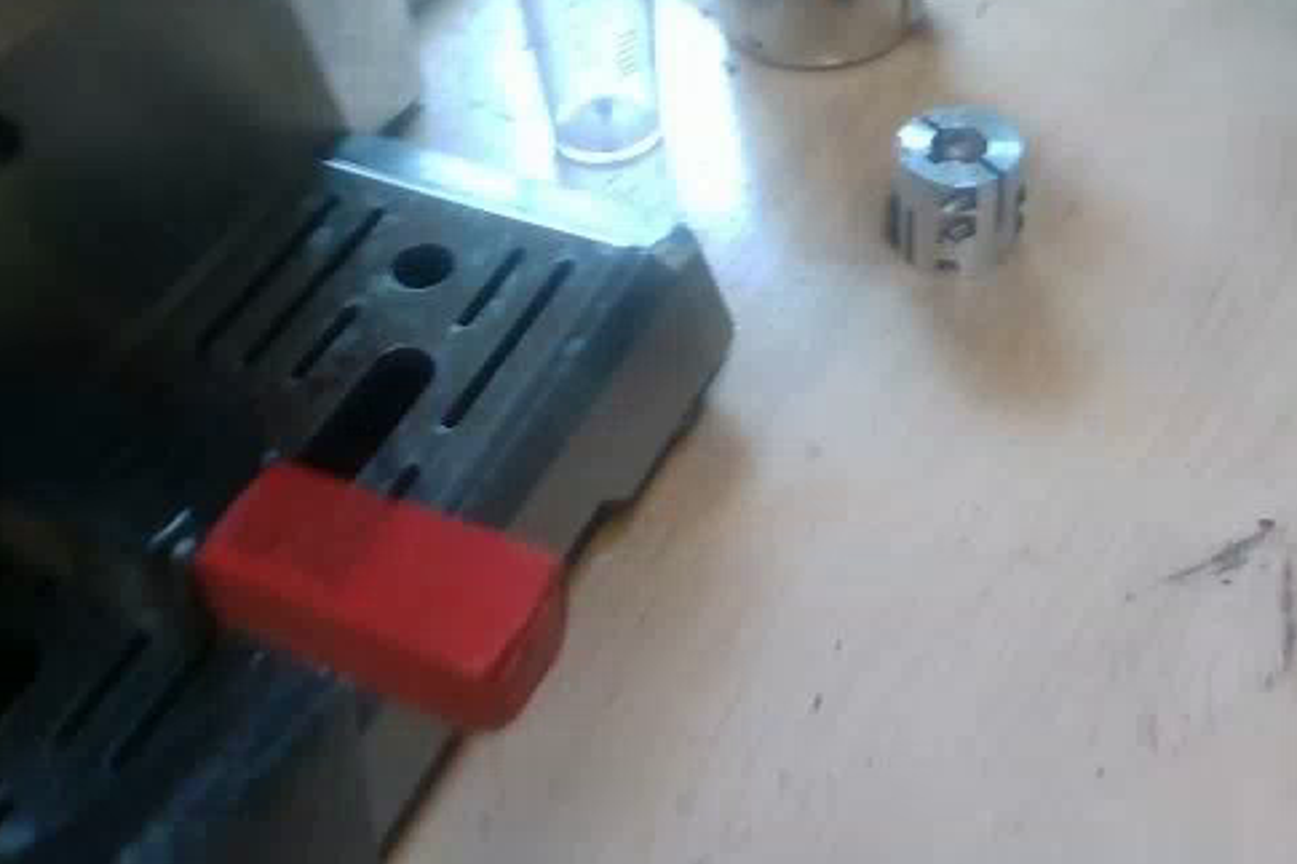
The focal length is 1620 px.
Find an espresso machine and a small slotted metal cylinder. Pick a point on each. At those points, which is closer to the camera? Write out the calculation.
Espresso machine: pixel (442, 351), depth ≈ 43.5 cm
Small slotted metal cylinder: pixel (956, 191), depth ≈ 50.2 cm
Depths: 43.5 < 50.2
Answer: espresso machine
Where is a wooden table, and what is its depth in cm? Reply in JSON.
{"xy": [1111, 512], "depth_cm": 45.9}
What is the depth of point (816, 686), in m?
0.43
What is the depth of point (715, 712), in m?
0.42
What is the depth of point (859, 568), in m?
0.45
